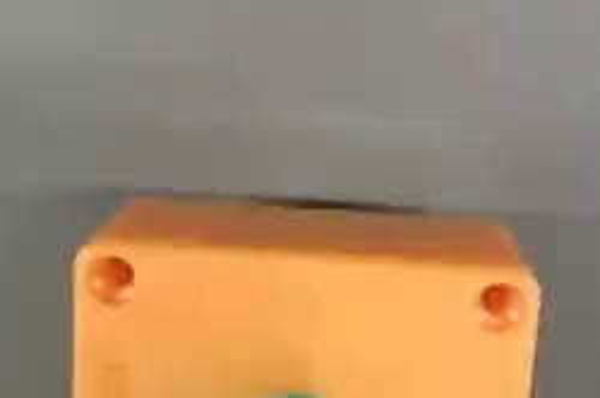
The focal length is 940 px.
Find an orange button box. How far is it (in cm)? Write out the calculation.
Location: (301, 334)
Edge pixels: (73, 381), (531, 381)
Apparent size = 531 - 73 = 458 px
Actual size ≈ 8.3 cm
Distance = focal length * actual size / apparent size = 940 * 8.3 / 458 = 17.0 cm
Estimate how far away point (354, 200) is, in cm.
22.9
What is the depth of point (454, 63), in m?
0.224
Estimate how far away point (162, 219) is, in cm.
18.8
